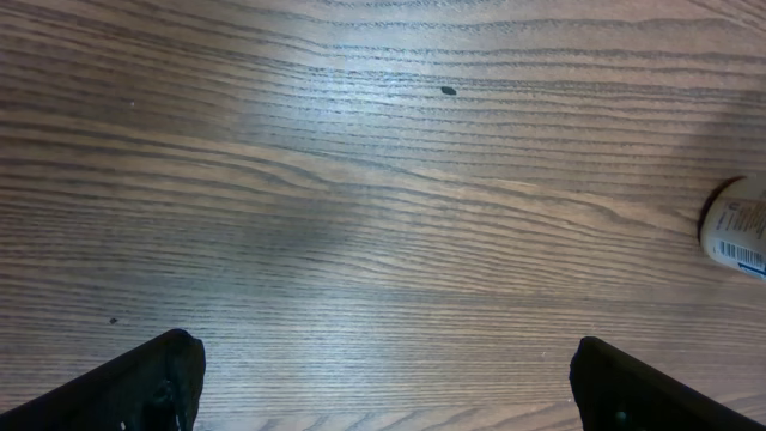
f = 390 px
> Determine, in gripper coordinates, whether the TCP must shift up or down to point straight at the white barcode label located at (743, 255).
down
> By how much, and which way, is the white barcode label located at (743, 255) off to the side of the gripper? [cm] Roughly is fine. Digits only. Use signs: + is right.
+24
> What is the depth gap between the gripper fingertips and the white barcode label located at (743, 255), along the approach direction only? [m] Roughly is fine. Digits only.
0.15
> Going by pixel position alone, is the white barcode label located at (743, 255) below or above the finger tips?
above
